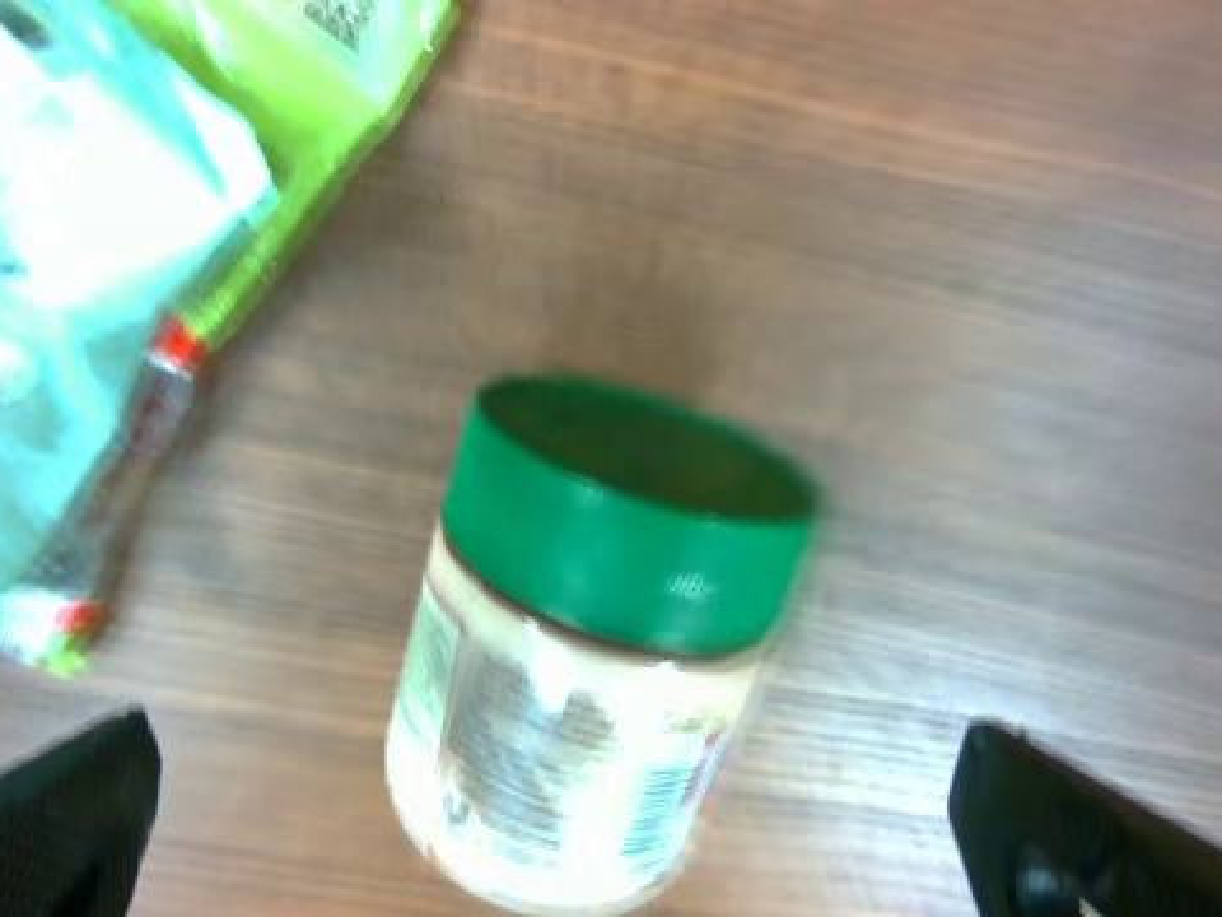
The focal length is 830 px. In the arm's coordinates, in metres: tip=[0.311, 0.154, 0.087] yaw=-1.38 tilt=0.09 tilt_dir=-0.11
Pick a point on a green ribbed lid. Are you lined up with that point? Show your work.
Green ribbed lid: pixel (627, 518)
Where the gripper would land: (549, 617)
Error right in the image ≈ 0.011 m
Error up in the image ≈ 0.015 m
Image right, in the arm's axes = (cos(yaw), sin(yaw)) = (cos(-1.38), sin(-1.38)) = (0.190, -0.982)
Image up, in the arm's axes = (-sin(yaw), cos(yaw)) = (0.982, 0.190)
Move = error right × image right + error up × image up = 0.011 × (0.190, -0.982) + 0.015 × (0.982, 0.190) = (0.017, -0.008) m
Target = tip + move = (0.311, 0.154) + (0.017, -0.008) = (0.328, 0.146) m
Distance to move = √(0.017² + (-0.008)²) = 0.019 m
Lined up (within 0.02 m)? 0.019 < 0.02, so yes
